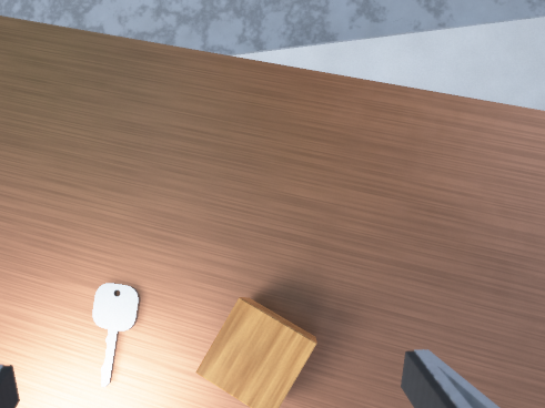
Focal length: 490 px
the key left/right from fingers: 5.2 cm left
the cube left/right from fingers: 2.3 cm right
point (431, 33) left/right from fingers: 12.2 cm right
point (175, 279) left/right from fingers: 1.7 cm left
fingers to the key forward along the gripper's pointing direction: 15.7 cm
